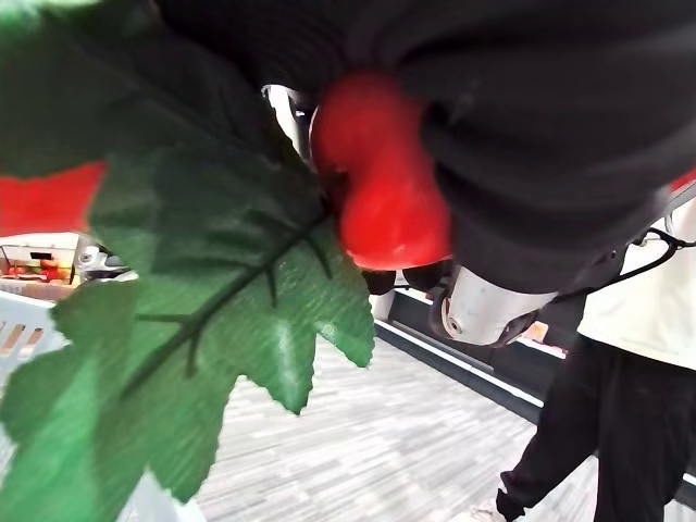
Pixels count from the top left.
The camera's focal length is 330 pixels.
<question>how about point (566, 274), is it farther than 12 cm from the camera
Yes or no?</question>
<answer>No</answer>
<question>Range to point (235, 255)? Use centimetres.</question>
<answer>Roughly 6 cm</answer>
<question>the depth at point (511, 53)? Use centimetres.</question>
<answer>Roughly 4 cm</answer>
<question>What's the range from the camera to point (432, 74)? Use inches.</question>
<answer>Roughly 2 in</answer>
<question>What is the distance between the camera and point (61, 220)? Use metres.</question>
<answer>Roughly 0.06 m</answer>
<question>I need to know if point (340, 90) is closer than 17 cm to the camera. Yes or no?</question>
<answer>Yes</answer>
